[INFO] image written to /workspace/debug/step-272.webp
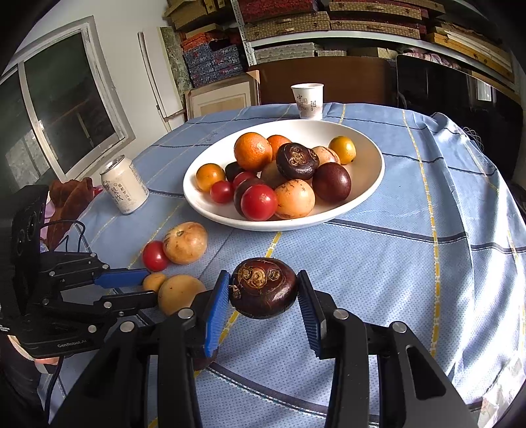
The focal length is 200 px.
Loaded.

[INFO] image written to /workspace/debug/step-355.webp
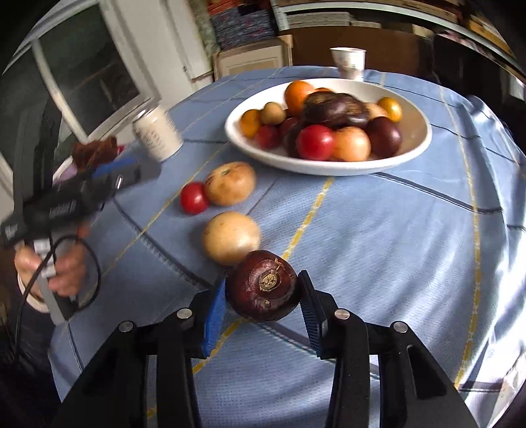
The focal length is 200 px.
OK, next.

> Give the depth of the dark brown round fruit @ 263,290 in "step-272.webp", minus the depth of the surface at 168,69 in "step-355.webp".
-89.9 cm
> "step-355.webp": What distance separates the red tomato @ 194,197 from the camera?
About 17.9 cm
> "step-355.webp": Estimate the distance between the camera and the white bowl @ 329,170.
About 14.8 cm
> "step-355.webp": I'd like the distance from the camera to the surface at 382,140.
About 15.2 cm
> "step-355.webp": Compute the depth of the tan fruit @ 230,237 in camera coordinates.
About 13.9 cm
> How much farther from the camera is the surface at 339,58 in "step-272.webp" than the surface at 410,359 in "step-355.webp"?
75.3 cm
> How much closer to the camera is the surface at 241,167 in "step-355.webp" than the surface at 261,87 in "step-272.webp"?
94.6 cm
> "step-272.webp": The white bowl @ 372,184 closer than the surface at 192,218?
Yes
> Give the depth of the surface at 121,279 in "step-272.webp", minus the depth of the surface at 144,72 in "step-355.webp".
-74.6 cm
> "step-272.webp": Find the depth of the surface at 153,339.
About 6.5 cm
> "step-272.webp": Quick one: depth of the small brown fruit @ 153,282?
About 16.1 cm
